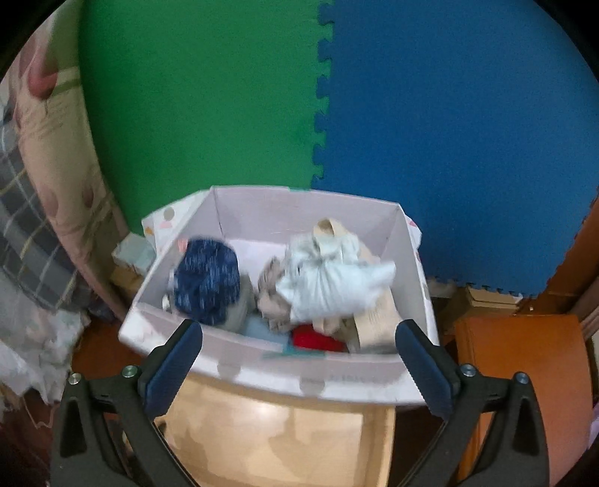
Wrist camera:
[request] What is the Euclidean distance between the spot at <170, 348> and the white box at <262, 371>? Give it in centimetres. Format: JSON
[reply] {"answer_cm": 20.6}
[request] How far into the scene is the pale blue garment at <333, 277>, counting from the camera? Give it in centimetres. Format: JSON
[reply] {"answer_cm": 19.7}
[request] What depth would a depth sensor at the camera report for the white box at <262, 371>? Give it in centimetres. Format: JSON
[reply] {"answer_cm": 25.5}
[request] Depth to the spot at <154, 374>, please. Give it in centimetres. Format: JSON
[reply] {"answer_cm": 6.2}
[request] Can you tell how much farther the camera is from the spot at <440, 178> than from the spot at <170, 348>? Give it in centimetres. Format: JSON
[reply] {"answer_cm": 38.5}
